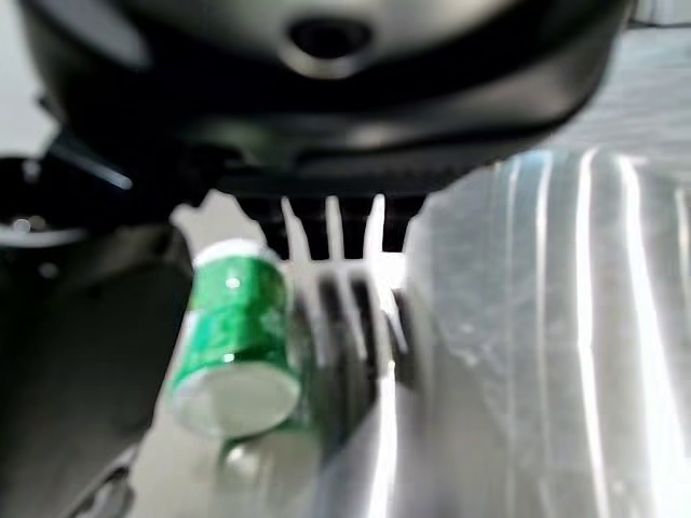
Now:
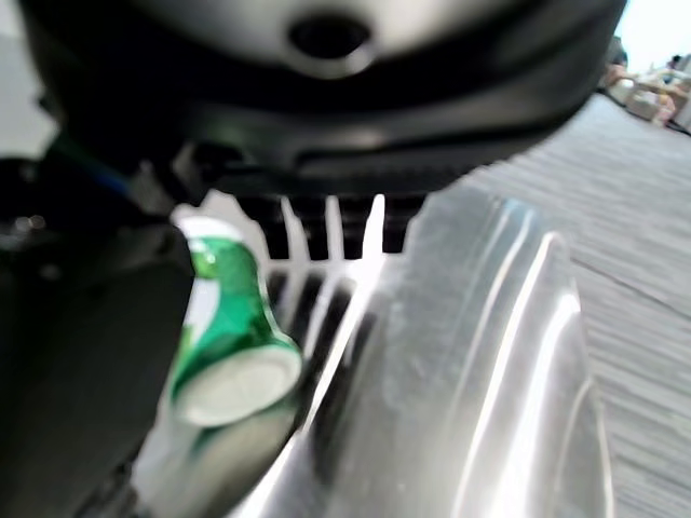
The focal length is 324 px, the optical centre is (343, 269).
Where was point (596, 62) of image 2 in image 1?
on the gripper
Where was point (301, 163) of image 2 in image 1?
on the gripper
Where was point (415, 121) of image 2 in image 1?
on the gripper
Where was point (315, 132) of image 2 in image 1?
on the gripper
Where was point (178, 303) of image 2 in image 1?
on the gripper
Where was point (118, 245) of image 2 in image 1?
on the gripper
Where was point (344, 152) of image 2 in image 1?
on the gripper
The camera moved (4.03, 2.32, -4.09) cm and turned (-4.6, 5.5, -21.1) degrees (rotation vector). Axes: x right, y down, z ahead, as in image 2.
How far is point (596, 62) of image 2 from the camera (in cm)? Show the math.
In image 1: it moves with the camera, so can't triangulate
Depth ≈ 4.8 cm
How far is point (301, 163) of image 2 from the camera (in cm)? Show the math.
In image 1: it moves with the camera, so can't triangulate
Depth ≈ 6.3 cm
